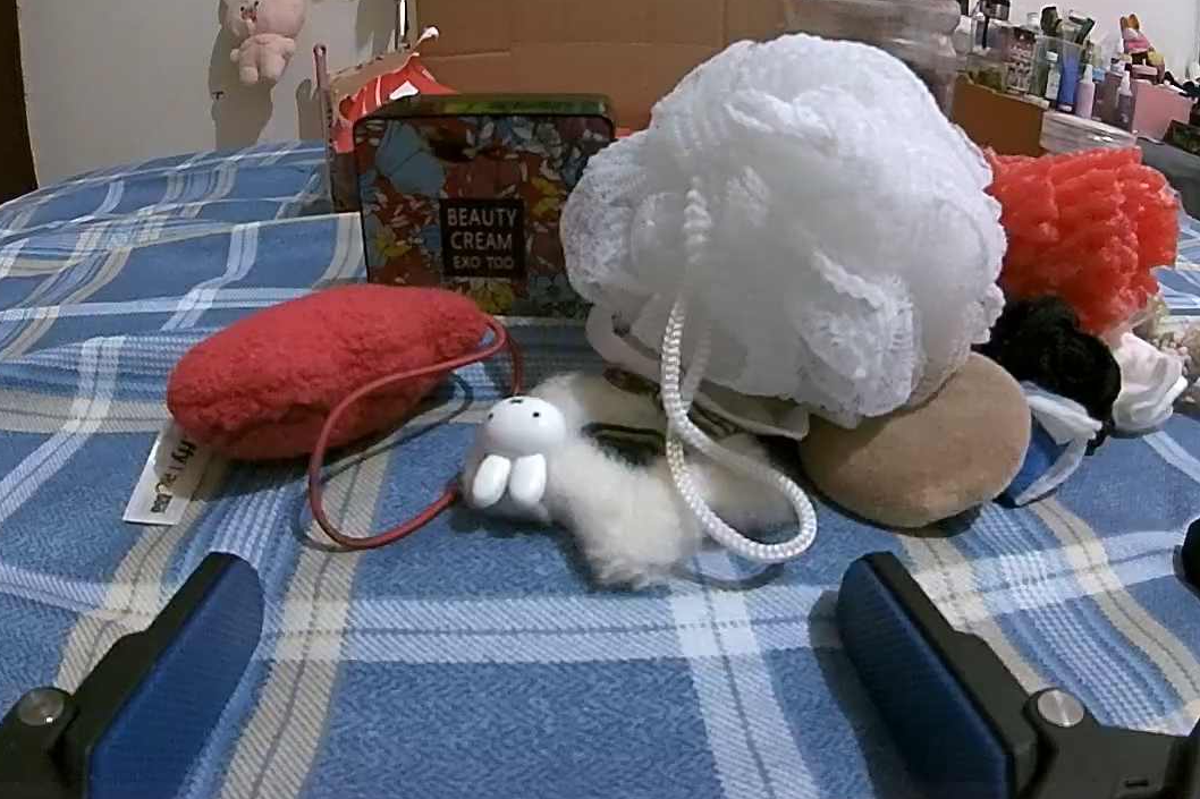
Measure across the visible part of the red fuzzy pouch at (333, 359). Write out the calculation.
Physical size ≈ 3.2 cm
Edges: (307, 295), (365, 439)
Size in pixels = √((365 − 307)² + (439 − 295)²) = 155 px
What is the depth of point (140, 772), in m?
0.063
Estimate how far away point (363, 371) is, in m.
0.134
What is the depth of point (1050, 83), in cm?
110.9
